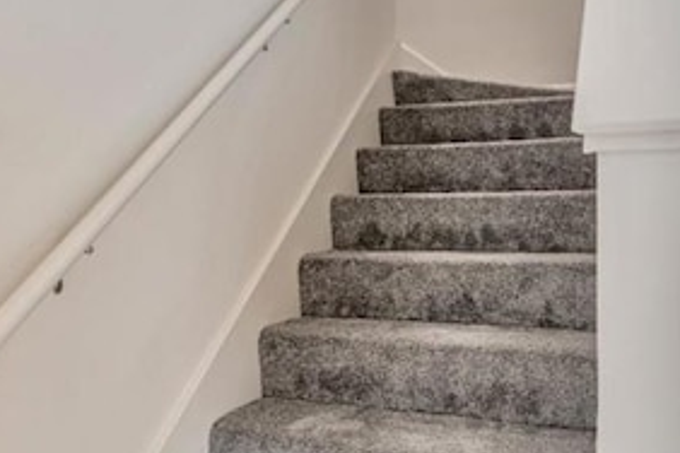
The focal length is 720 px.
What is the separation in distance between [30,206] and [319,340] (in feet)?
2.80

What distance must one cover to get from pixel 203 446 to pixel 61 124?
2.60 ft

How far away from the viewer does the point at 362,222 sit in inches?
91.2

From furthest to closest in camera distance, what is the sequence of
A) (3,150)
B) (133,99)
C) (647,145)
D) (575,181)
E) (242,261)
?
(575,181) > (242,261) > (133,99) > (3,150) > (647,145)

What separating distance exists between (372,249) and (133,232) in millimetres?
1015

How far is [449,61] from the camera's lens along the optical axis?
148 inches

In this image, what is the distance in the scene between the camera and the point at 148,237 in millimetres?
1492

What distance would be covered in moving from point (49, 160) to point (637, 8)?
97 cm

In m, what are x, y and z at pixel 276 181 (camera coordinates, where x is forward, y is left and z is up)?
(2.04, 0.18, 0.13)

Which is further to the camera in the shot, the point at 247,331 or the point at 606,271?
the point at 247,331

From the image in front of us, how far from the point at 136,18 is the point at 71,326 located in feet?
2.08

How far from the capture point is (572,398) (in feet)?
5.28

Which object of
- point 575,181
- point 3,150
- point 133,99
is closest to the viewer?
point 3,150

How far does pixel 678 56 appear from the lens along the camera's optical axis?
0.89m

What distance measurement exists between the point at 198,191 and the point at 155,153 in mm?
272

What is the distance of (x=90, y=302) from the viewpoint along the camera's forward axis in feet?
4.42

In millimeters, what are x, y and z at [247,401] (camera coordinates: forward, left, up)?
(1841, 235, -442)

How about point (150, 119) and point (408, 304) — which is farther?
point (408, 304)

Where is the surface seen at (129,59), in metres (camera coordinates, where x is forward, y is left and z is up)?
(1.46, 0.42, 0.34)

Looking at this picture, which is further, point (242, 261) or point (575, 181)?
point (575, 181)

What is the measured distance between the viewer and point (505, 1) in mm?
3642

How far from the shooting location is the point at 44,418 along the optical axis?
1.25 metres

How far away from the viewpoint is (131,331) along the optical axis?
57.0 inches
